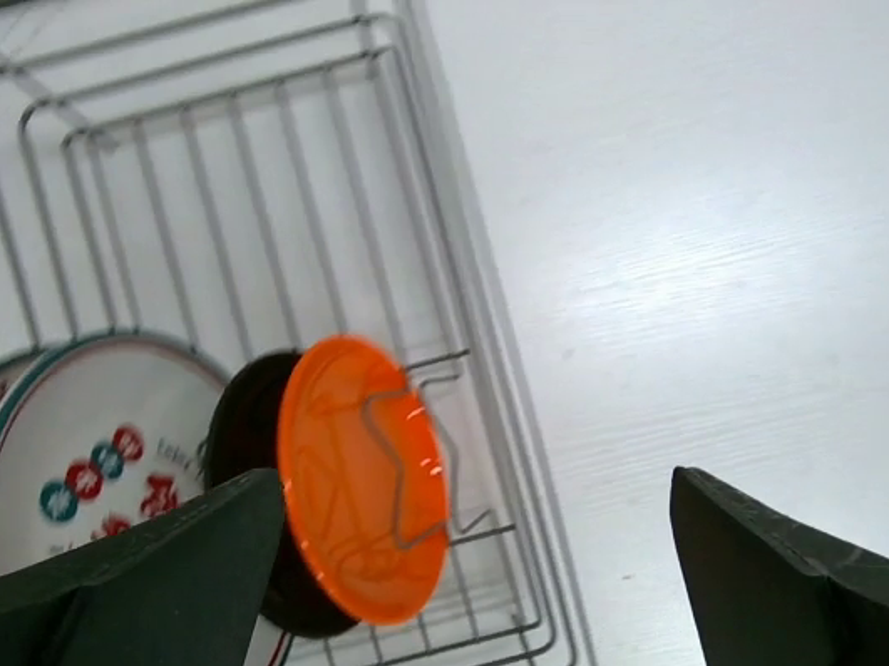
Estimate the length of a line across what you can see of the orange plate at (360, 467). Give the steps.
Real span: about 14.3 cm
Edge pixels: (334, 337), (391, 622)
Apparent span = sqrt((391 - 334)^2 + (622 - 337)^2) = 291 px
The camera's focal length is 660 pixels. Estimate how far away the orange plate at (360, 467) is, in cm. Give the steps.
Depth = focal length * real span / apparent span = 660 * 14.3 / 291 = 32.4 cm
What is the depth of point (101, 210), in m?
0.416
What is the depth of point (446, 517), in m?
0.376
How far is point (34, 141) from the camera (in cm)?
41.5
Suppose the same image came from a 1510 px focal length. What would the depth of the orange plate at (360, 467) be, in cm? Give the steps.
Depth = focal length * real span / apparent span = 1510 * 14.3 / 291 = 74.2 cm
